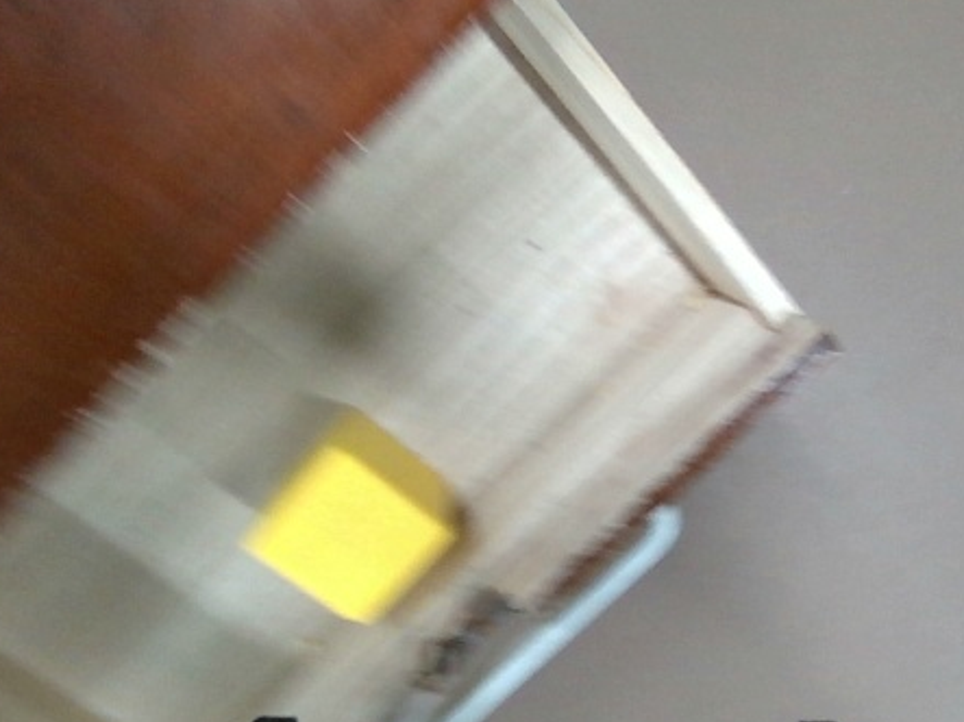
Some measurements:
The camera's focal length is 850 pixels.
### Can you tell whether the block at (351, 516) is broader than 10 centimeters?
nope

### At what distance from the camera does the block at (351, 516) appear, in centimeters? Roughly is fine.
29 centimeters

